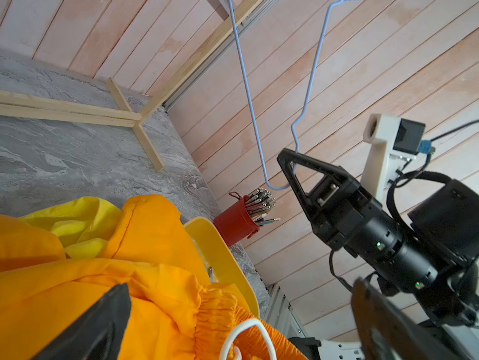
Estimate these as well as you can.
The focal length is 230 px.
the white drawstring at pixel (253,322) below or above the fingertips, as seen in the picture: Below.
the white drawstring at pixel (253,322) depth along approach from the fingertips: 2.2 in.
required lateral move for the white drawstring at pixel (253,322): Right.
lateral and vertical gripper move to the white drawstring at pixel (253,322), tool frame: 0.5 in right and 4.6 in down.
